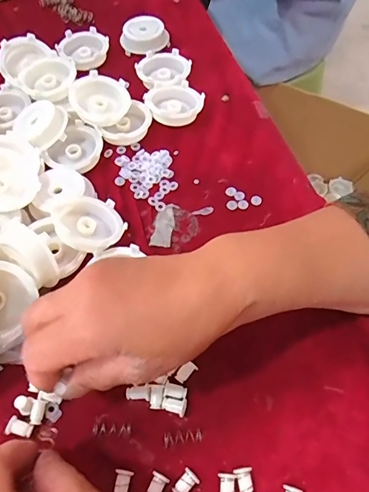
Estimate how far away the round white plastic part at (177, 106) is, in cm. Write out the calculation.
Opposite edges: (143, 98), (205, 98)
True span ≈ 6.6 cm
Span in the image = 205 - 143 = 62 px
Focal length ≈ 390 px
Distance = focal length · true span / span in the image = 390 · 6.6 / 62 = 41.5 cm
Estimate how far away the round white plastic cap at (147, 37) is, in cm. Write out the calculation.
Opposite edges: (120, 37), (169, 37)
True span ≈ 6.0 cm
Span in the image = 169 - 120 = 49 px
Distance = focal length · true span / span in the image = 390 · 6.0 / 49 = 47.8 cm
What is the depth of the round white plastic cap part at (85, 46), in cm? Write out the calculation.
Opposite edges: (55, 47), (109, 46)
True span ≈ 6.4 cm
Span in the image = √((109 - 55)² + (47 - 46)²) = 54 px
Distance = focal length · true span / span in the image = 390 · 6.4 / 54 = 46.2 cm
